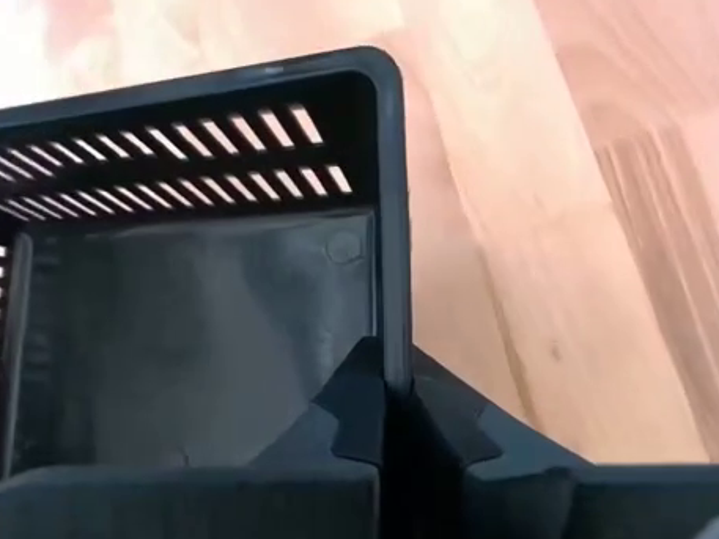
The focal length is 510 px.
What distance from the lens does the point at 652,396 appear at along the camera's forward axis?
164 mm

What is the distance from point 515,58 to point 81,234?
181 millimetres

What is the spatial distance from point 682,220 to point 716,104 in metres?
0.041

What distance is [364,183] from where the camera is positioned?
0.491ft

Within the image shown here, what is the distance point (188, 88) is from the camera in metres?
0.114

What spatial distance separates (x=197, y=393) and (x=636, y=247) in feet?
0.509

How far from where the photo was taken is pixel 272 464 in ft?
0.190

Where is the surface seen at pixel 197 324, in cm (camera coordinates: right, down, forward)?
(-5.6, 1.9, 17.3)

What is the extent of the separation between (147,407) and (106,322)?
0.118 feet

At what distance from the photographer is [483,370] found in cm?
18.2

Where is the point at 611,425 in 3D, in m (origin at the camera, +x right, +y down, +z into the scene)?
(0.081, 0.050, 0.166)

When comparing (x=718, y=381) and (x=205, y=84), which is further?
(x=718, y=381)

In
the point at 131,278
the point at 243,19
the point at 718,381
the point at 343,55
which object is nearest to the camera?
the point at 343,55

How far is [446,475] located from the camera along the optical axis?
6.5cm

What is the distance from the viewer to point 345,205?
0.163 meters

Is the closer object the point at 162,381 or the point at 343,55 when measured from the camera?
the point at 343,55

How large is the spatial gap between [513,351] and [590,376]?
25 millimetres

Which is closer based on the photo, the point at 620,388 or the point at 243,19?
the point at 620,388

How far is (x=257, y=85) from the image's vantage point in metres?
0.110

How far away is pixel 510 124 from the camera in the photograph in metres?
0.195

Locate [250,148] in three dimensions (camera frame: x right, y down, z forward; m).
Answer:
(-0.029, -0.032, 0.135)

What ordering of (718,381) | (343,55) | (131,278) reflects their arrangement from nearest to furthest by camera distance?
(343,55)
(718,381)
(131,278)

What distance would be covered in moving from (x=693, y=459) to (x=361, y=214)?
12.7 cm
